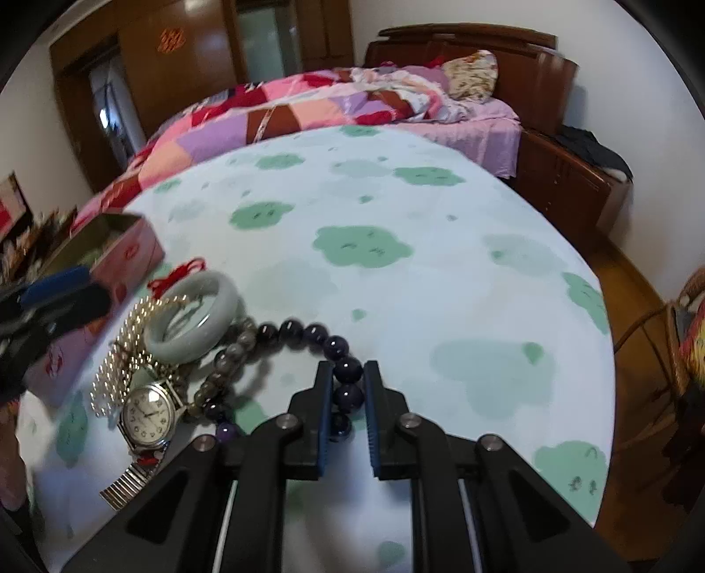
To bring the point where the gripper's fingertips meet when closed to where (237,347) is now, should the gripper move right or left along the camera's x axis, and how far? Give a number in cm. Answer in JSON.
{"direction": "left", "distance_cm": 5.3}

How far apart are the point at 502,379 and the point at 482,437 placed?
57 mm

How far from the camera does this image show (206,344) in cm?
13.1

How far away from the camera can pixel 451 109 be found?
0.838m

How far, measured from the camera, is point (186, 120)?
77.8 centimetres

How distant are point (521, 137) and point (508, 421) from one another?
139.2 centimetres

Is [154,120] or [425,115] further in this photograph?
[154,120]

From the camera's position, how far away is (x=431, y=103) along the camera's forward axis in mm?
821

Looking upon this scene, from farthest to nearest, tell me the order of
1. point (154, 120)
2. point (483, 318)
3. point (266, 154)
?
point (154, 120)
point (266, 154)
point (483, 318)

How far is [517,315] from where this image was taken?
0.432 feet

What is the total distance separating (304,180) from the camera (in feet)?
0.851

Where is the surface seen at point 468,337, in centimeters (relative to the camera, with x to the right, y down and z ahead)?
(6.5, 1.9, 13.1)

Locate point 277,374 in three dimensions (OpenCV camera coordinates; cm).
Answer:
(-3.5, 3.8, 13.4)

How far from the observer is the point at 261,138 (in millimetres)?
713

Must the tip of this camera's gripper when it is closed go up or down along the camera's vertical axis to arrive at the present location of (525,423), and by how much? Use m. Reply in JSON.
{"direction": "down", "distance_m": 0.019}

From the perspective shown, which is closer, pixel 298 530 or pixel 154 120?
pixel 298 530

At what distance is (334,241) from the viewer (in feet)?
0.637

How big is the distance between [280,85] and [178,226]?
1078mm

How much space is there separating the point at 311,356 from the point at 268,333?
0.085ft

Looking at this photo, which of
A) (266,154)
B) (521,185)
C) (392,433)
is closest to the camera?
(392,433)

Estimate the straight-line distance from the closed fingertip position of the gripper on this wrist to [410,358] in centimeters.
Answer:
3.3

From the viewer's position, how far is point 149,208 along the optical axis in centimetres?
28.8

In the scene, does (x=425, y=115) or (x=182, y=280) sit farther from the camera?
(x=425, y=115)

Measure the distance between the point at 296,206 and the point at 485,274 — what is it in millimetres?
167

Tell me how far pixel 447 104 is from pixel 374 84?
0.394 meters

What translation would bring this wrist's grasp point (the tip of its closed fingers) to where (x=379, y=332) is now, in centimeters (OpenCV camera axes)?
(1.8, -2.0, 1.3)

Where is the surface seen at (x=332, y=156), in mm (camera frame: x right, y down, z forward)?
(-14, -173, 290)
